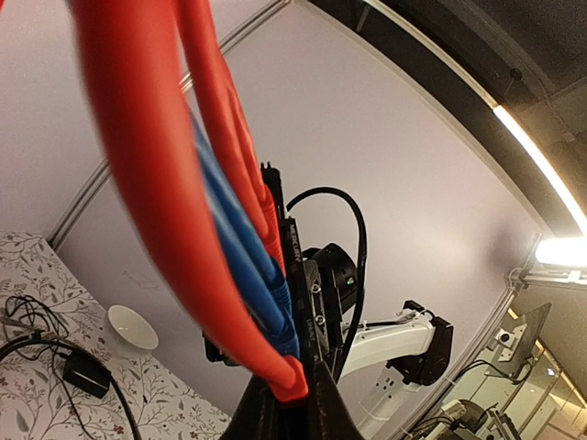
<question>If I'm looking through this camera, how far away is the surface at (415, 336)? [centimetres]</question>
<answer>39.6</answer>
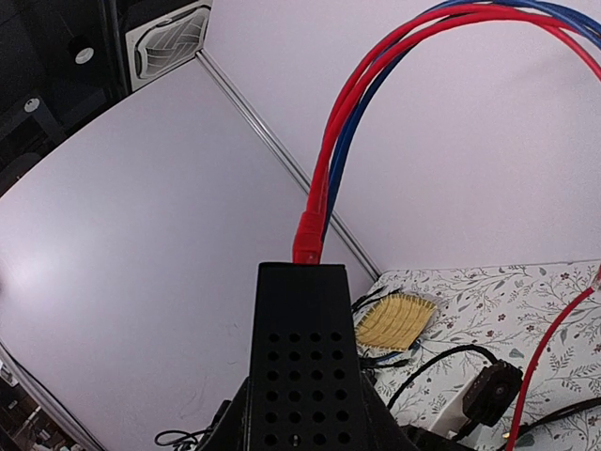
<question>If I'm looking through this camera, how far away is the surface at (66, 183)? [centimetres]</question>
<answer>71.5</answer>
